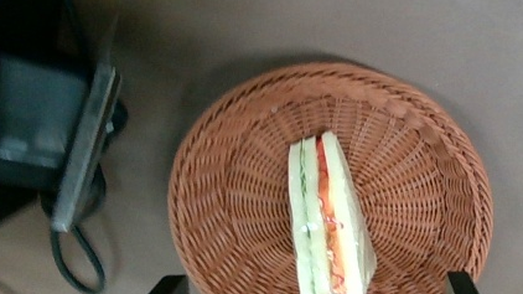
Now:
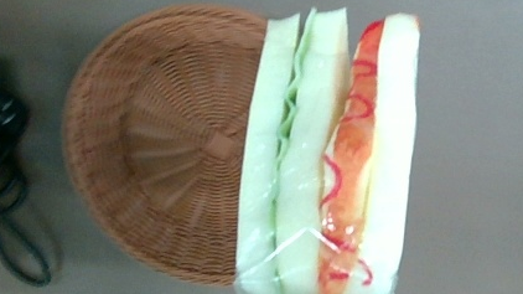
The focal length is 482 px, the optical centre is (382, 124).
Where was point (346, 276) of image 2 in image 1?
moved
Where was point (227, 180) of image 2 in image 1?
hidden
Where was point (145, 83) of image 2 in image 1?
[269, 123]
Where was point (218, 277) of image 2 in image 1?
out of view
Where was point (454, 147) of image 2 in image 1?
out of view
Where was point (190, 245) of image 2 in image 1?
out of view
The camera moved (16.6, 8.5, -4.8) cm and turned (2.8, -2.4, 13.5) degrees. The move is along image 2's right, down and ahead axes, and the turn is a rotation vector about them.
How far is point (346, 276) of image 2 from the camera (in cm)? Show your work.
Match in image 1: it moved, so can't triangulate
Depth by eye ≈ 12.5 cm
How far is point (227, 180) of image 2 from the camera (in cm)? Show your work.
Match in image 1: hidden, so can't triangulate
Depth by eye ≈ 52.4 cm
